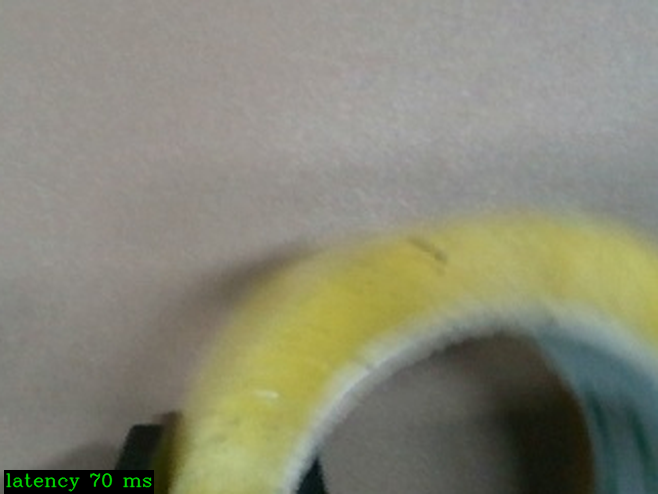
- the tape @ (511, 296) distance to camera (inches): 5
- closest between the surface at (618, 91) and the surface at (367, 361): surface at (367, 361)
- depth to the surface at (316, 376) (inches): 5
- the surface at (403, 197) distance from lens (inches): 7
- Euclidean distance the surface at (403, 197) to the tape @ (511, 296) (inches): 2
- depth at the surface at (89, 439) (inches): 6
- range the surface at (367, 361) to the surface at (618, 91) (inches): 4
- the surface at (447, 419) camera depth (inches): 7
